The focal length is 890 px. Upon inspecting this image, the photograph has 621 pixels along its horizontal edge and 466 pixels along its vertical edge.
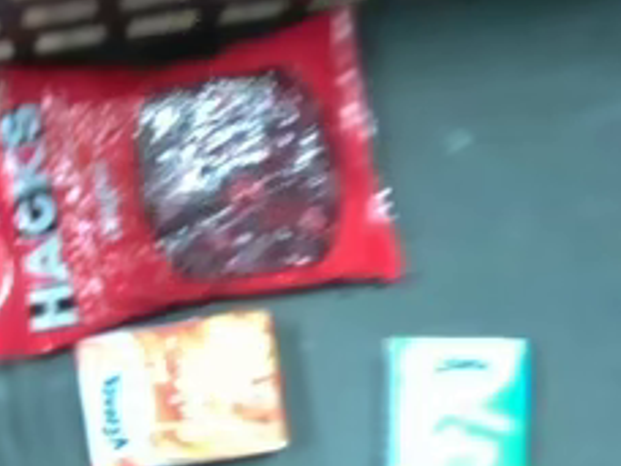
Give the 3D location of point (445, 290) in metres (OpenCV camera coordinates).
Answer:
(0.056, 0.024, 0.371)

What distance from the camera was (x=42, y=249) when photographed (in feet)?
1.102

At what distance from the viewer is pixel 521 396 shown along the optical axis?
349 mm

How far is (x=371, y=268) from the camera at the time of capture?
355 mm

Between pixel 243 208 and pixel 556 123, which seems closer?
pixel 243 208

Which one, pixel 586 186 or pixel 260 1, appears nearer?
pixel 260 1

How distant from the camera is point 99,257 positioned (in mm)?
333

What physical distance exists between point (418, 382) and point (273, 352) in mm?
59

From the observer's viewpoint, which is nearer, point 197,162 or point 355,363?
point 197,162

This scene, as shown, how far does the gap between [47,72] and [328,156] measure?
113mm

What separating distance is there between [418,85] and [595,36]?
80 mm

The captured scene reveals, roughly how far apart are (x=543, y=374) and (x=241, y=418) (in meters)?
0.129

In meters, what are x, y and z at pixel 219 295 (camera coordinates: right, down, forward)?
(-0.036, 0.025, 0.346)

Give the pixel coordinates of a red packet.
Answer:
(164, 183)

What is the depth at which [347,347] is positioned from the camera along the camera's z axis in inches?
14.37

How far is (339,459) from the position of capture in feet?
1.179

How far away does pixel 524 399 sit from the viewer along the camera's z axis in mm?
350

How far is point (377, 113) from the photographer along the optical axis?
375mm

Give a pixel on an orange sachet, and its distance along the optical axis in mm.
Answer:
(183,393), 337 mm
